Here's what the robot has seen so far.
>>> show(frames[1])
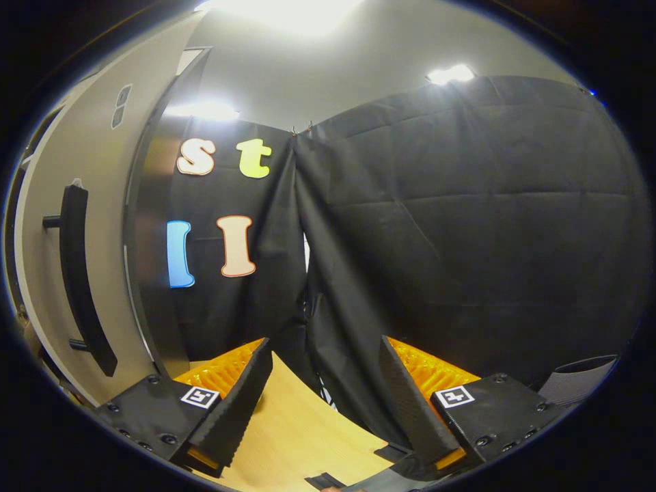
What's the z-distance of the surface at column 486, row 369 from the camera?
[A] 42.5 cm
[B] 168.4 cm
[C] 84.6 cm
[A]
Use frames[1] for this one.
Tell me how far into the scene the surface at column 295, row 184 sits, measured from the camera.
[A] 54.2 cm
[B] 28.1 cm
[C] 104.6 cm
[C]
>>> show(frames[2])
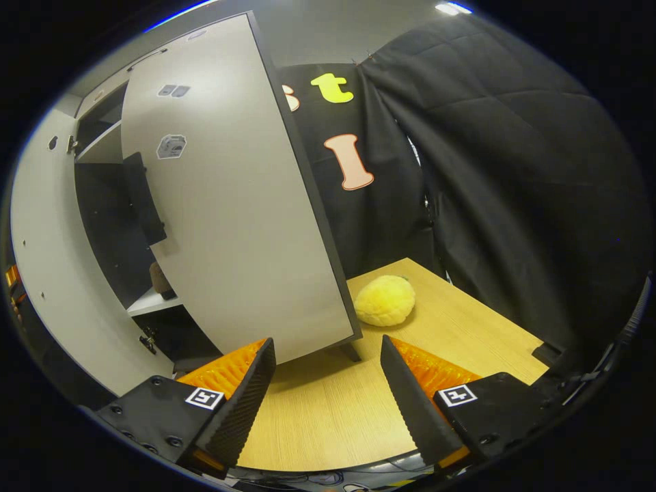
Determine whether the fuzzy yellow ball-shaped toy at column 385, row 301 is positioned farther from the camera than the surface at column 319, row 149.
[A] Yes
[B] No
[B]
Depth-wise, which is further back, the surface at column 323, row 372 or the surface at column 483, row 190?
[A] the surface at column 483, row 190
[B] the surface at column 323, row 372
[A]
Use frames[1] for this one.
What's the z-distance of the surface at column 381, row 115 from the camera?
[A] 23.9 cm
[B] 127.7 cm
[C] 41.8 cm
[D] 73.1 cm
[D]
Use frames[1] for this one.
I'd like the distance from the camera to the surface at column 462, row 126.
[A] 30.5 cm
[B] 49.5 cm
[B]
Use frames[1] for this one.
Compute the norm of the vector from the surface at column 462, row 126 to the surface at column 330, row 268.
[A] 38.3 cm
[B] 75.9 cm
[B]
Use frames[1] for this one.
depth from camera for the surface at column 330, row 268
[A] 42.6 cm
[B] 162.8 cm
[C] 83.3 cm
[C]
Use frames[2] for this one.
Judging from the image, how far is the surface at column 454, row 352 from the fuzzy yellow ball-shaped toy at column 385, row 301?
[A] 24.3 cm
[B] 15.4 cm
[A]
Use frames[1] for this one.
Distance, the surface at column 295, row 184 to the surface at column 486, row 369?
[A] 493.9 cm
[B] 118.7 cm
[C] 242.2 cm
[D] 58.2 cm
[B]
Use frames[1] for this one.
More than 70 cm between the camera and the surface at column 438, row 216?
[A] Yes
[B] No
[B]
